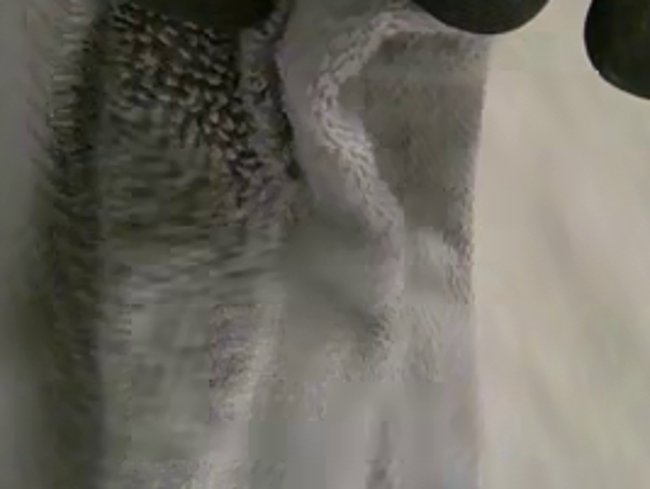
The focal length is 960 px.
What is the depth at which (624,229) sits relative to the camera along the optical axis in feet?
1.899

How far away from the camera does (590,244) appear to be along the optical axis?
0.588 m

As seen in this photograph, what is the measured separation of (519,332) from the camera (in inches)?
24.15

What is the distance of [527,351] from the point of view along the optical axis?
0.613m

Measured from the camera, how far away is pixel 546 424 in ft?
2.021
